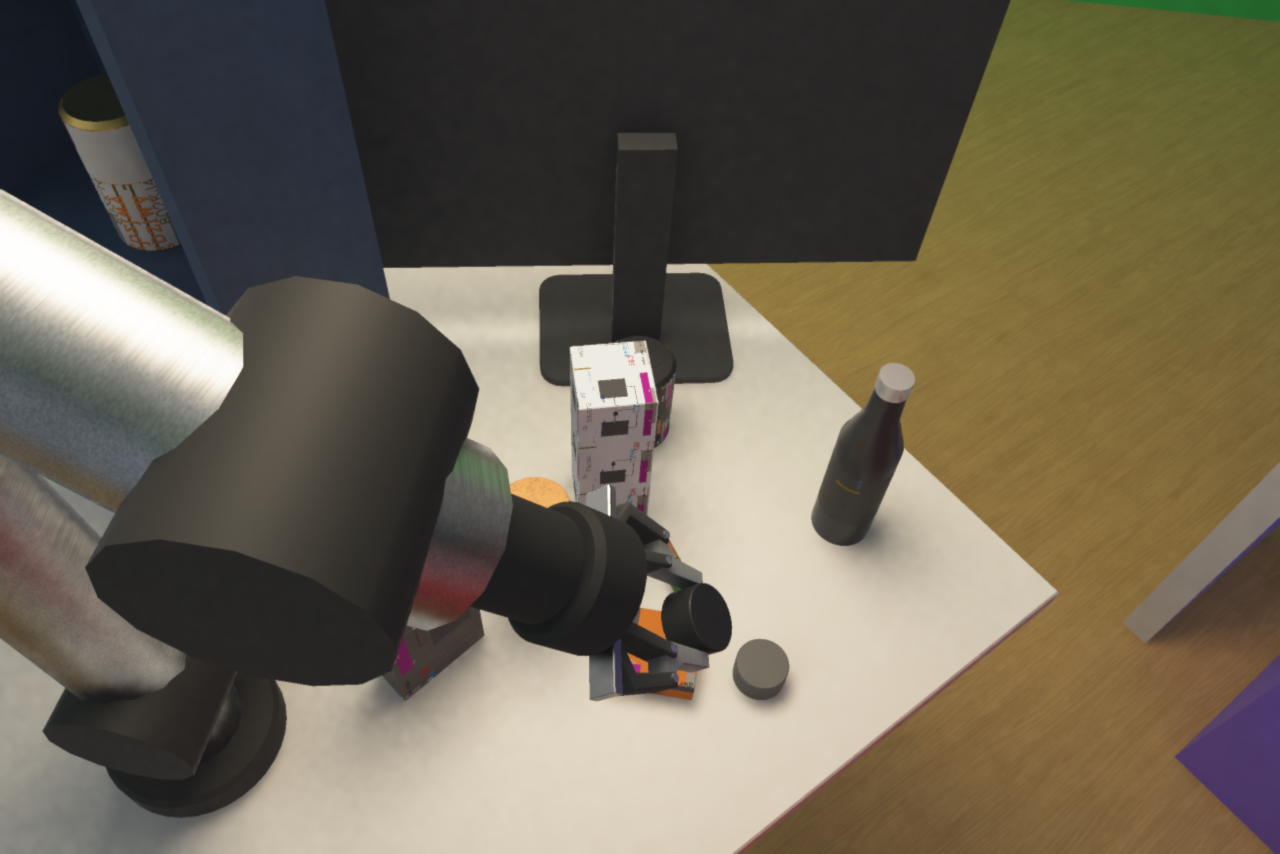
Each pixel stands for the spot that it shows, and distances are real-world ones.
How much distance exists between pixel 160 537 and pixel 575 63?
2.221 feet

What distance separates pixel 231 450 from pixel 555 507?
18.3 cm

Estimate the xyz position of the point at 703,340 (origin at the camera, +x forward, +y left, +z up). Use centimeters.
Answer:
(114.6, -7.3, 10.0)

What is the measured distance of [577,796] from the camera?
2.760 ft

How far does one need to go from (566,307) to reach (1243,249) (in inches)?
91.25

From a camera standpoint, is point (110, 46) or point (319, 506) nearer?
point (319, 506)

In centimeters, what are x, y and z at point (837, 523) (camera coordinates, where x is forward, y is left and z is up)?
(97.3, -19.4, -9.5)

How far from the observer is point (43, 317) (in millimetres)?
329

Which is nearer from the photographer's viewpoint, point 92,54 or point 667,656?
point 667,656

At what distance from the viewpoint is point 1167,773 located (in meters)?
1.810

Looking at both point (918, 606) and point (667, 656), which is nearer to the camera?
point (667, 656)

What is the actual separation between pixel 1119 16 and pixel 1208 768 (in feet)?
8.659

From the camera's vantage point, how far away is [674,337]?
114.7 centimetres

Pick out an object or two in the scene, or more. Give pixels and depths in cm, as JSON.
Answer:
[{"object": "cylinder", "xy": [697, 618], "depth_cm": 53.0}, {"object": "bottle", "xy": [863, 461], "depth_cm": 89.0}]

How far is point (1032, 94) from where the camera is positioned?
307.4cm

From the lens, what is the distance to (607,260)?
3.504ft

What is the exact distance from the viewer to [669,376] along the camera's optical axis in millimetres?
983

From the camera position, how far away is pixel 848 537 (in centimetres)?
98.8
